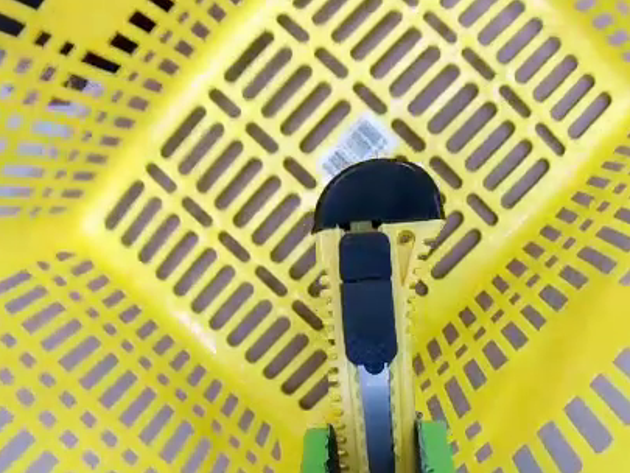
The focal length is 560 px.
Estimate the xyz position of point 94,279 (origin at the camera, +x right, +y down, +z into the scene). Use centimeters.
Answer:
(-12.4, 2.2, 30.0)

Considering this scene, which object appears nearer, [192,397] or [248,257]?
[192,397]

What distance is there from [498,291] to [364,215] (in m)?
0.145

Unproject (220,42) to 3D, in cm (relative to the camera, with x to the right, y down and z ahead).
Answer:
(-5.4, -10.9, 30.3)

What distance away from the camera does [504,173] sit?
0.288 m

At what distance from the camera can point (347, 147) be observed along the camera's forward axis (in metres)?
0.301

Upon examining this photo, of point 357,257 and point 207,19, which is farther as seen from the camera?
point 207,19

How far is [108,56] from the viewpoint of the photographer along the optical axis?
24.5cm

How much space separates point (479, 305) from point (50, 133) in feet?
0.741

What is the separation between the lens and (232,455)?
0.858 ft

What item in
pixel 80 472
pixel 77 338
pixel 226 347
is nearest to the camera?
pixel 80 472

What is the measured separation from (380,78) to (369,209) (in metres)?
0.179

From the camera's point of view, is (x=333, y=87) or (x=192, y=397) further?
(x=333, y=87)

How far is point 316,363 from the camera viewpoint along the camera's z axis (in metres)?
0.310

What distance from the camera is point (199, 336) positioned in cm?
31.9

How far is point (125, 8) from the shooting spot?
23.0cm

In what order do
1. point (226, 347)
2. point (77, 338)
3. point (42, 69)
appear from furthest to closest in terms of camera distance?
point (226, 347) > point (77, 338) > point (42, 69)

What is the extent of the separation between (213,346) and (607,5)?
282 mm

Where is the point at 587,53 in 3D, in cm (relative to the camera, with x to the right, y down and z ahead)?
(14.6, -10.3, 27.1)

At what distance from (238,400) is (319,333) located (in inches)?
2.32

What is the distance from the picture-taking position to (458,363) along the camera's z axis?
24.4cm

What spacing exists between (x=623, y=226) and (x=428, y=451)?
0.141 m

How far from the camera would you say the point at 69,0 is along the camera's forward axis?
20.2 centimetres
